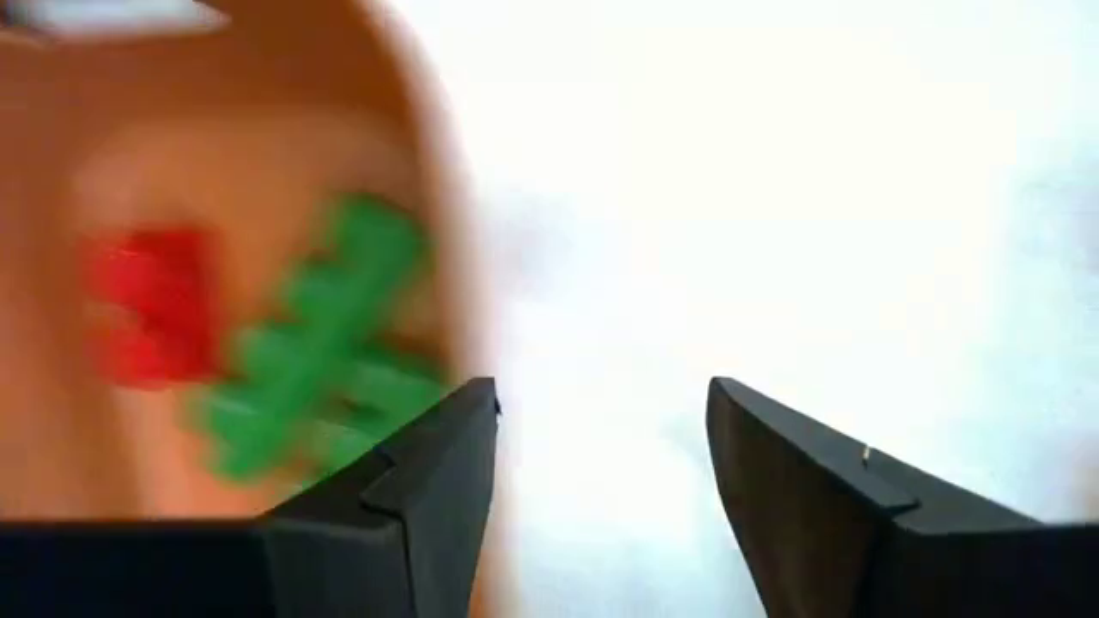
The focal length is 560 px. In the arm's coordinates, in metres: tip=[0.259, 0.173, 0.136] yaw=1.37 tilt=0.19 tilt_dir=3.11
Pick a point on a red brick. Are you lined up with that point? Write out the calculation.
Red brick: at (153, 309)
Where the gripper would land: (582, 296)
Gap right in the image ≈ -0.175 m
Gap up in the image ≈ -0.003 m
Image right, in the arm's axes = (cos(yaw), sin(yaw)) = (cos(1.37), sin(1.37)) = (0.199, 0.980)
Image up, in the arm's axes = (-sin(yaw), cos(yaw)) = (-0.980, 0.199)
Move = gap right * image right + gap up * image up = -0.175 * (0.199, 0.980) + (-0.003) * (-0.980, 0.199) = (-0.032, -0.172) m
Goal = tip + move = (0.259, 0.173) + (-0.032, -0.172) = (0.227, 0.001) m
Length of the move = sqrt((-0.032)^2 + (-0.172)^2) = 0.175 m
Lined up (within 0.02 m)? 0.175 >= 0.02, so no
